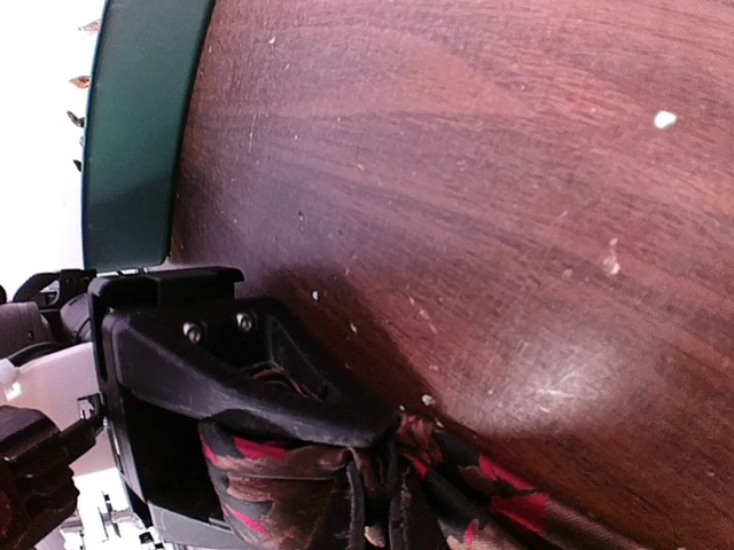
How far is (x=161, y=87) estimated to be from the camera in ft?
0.81

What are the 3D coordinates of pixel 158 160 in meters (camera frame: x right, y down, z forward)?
(-0.177, -0.092, 0.280)

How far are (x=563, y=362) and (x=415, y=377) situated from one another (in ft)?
0.13

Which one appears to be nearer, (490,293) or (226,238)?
(490,293)

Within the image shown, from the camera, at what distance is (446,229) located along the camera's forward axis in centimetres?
8.4

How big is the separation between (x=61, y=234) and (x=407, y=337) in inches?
29.47

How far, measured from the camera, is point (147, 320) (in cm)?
10.2

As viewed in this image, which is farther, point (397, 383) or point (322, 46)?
point (322, 46)

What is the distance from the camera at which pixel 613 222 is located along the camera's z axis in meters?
0.06

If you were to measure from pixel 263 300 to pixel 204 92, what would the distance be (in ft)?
0.61

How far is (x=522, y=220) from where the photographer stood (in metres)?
0.07

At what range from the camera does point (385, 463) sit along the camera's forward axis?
0.09 m

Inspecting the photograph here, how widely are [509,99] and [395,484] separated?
86mm

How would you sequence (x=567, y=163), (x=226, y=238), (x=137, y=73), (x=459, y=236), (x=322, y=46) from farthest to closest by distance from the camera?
(x=137, y=73)
(x=226, y=238)
(x=322, y=46)
(x=459, y=236)
(x=567, y=163)

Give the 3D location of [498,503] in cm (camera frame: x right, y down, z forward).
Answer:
(2.8, 5.1, 7.3)

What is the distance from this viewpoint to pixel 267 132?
153 mm

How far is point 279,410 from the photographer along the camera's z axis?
0.09 metres
